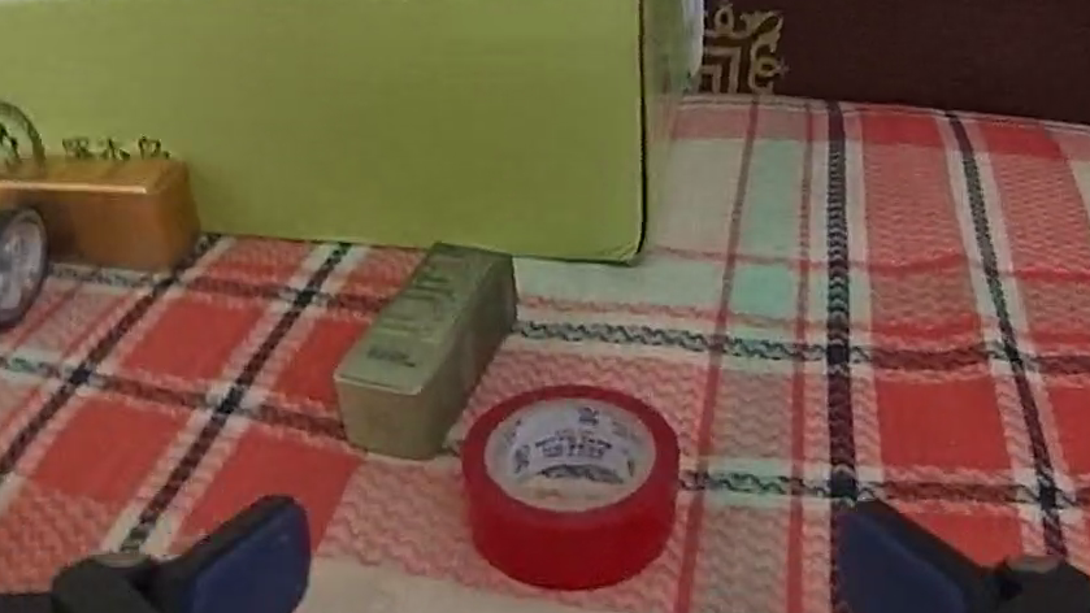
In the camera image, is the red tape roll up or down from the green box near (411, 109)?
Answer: Down
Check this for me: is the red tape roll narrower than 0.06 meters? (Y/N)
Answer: Y
